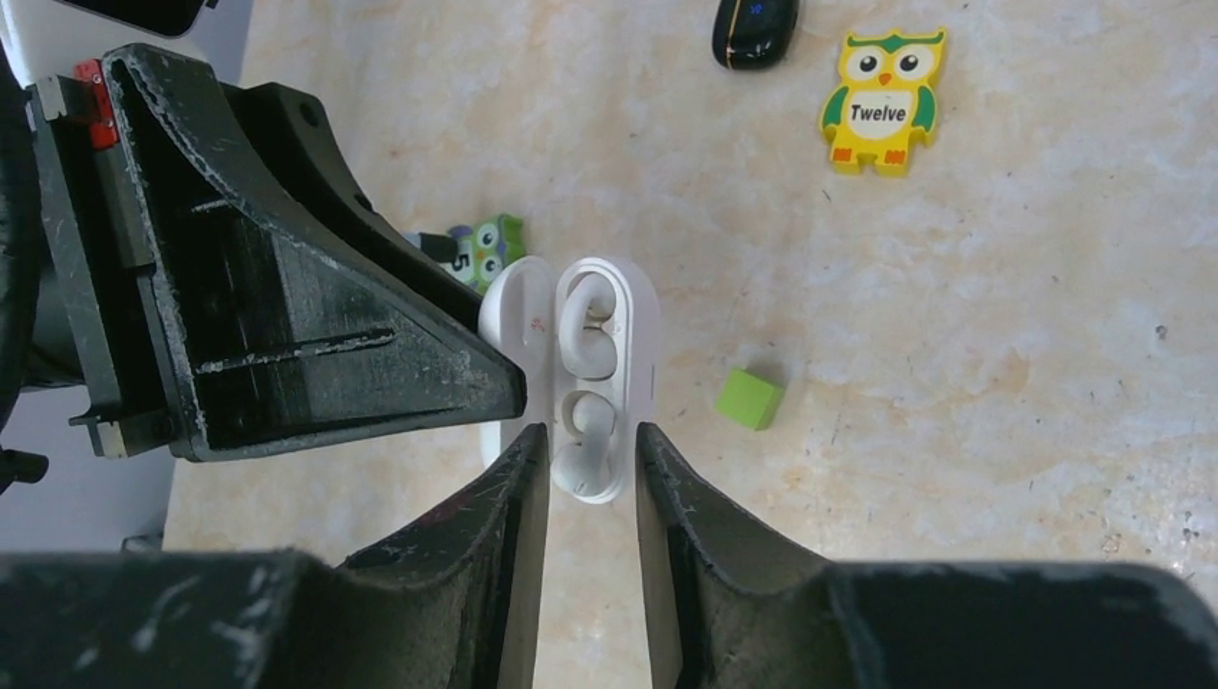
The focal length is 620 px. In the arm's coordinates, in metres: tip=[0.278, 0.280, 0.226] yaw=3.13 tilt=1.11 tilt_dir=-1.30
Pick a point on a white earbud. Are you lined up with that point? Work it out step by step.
White earbud: pixel (585, 343)
Going straight down, the gripper lands at: (618, 435)
Offset right in the image: about -0.005 m
Offset up in the image: about 0.024 m
Image right, in the arm's axes = (cos(yaw), sin(yaw)) = (cos(3.13), sin(3.13)) = (-1.000, 0.012)
Image up, in the arm's axes = (-sin(yaw), cos(yaw)) = (-0.012, -1.000)
Move = offset right * image right + offset up * image up = -0.005 * (-1.000, 0.012) + 0.024 * (-0.012, -1.000) = (0.005, -0.024) m
New position = tip + move = (0.278, 0.280) + (0.005, -0.024) = (0.283, 0.256) m
Distance to move = sqrt(0.005^2 + (-0.024)^2) = 0.025 m
Lined up (within 0.02 m)? 0.025 >= 0.02, so no
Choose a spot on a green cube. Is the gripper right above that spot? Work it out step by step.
Green cube: pixel (750, 395)
Going straight down, the gripper lands at: (618, 435)
Offset right in the image: about -0.014 m, after correcting for the viewing angle (in raw pixels, the point is right of the landing spot)
Offset up in the image: about 0.026 m
Image right, in the arm's axes = (cos(yaw), sin(yaw)) = (cos(3.13), sin(3.13)) = (-1.000, 0.012)
Image up, in the arm's axes = (-sin(yaw), cos(yaw)) = (-0.012, -1.000)
Move = offset right * image right + offset up * image up = -0.014 * (-1.000, 0.012) + 0.026 * (-0.012, -1.000) = (0.014, -0.026) m
New position = tip + move = (0.278, 0.280) + (0.014, -0.026) = (0.292, 0.254) m
Distance to move = sqrt(0.014^2 + (-0.026)^2) = 0.030 m
Lined up (within 0.02 m)? 0.030 >= 0.02, so no
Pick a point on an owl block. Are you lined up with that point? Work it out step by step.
Owl block: pixel (881, 111)
Going straight down, the gripper lands at: (618, 435)
Offset right in the image: about 0.058 m
Offset up in the image: about 0.164 m
Image right, in the arm's axes = (cos(yaw), sin(yaw)) = (cos(3.13), sin(3.13)) = (-1.000, 0.012)
Image up, in the arm's axes = (-sin(yaw), cos(yaw)) = (-0.012, -1.000)
Move = offset right * image right + offset up * image up = 0.058 * (-1.000, 0.012) + 0.164 * (-0.012, -1.000) = (-0.060, -0.163) m
New position = tip + move = (0.278, 0.280) + (-0.060, -0.163) = (0.218, 0.117) m
Distance to move = sqrt((-0.060)^2 + (-0.163)^2) = 0.174 m
Lined up (within 0.02 m)? 0.174 >= 0.02, so no
